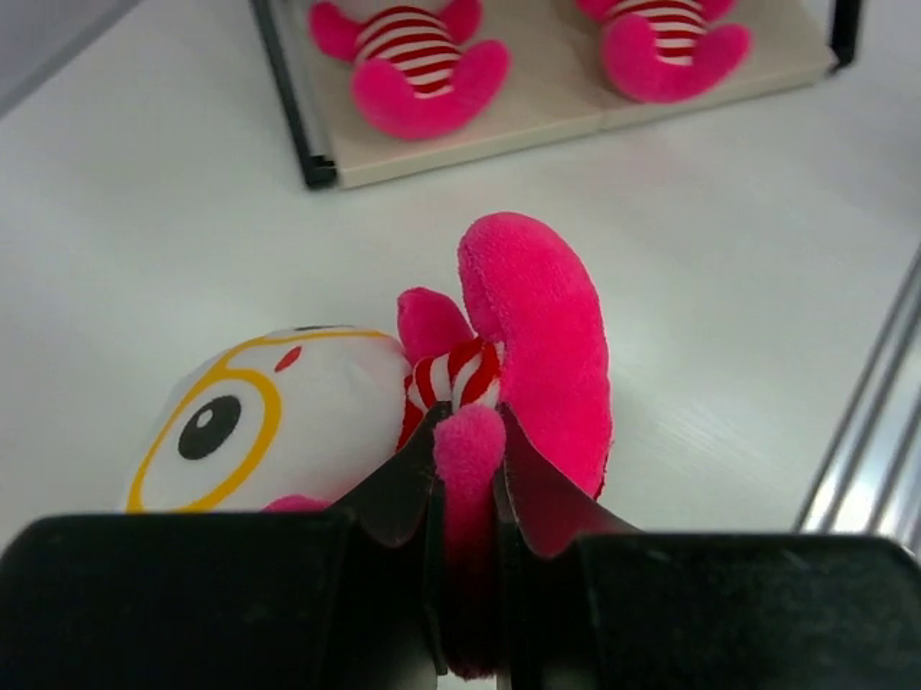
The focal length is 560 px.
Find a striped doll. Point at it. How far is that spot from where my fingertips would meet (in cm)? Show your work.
Where the fingertips would meet: pixel (471, 418), depth ≈ 14.9 cm
Striped doll: pixel (664, 56), depth ≈ 41.8 cm
Ahead = object depth − fingertip depth = 41.8 − 14.9 = 26.9 cm
Right of the fingertips ≈ 14.6 cm
Down from the fingertips ≈ -23.6 cm
Total distance = √(ahead² + right² + down²) = √(26.9² + 14.6² + (-23.6)²) = 38.6 cm
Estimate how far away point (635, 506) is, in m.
0.40
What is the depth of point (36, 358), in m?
0.40
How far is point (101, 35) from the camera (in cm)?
48.6
